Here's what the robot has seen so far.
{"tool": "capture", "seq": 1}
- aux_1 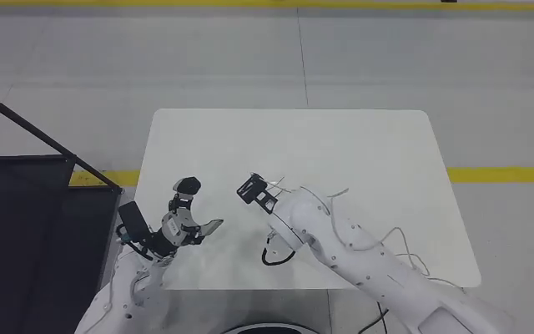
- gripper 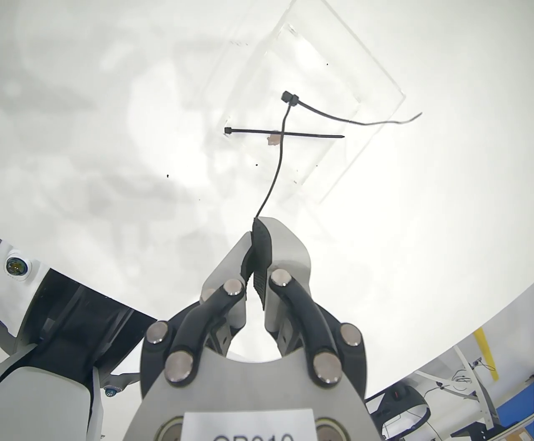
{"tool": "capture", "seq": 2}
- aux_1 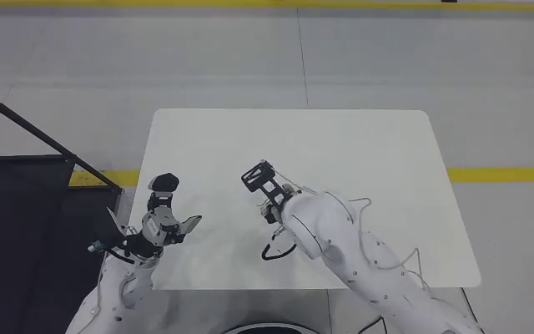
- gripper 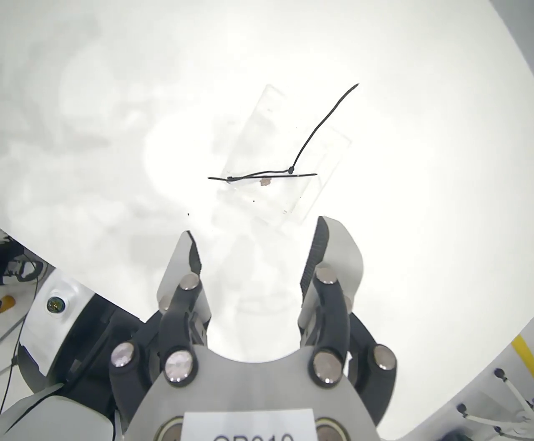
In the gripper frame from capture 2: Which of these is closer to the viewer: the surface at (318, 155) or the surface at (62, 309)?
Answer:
surface at (318, 155)
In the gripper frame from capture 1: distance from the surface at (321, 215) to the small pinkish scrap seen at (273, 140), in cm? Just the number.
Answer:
9.6
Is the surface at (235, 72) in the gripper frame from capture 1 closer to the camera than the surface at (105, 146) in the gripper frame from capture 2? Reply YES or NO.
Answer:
YES.
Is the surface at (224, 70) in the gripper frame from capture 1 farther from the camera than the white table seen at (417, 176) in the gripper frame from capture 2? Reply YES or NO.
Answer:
NO.
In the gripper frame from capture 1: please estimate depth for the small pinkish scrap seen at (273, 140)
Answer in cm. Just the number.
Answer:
18.0
